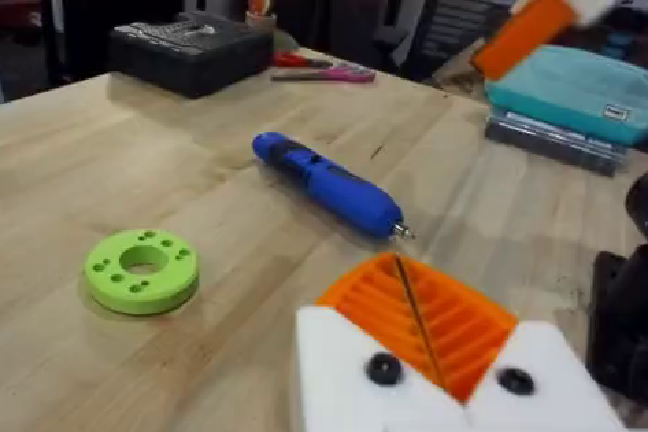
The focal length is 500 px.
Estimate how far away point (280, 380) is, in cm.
35.0
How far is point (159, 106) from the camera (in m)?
0.689
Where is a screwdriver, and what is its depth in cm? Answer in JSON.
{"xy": [337, 189], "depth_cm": 50.3}
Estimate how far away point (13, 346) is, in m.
0.342
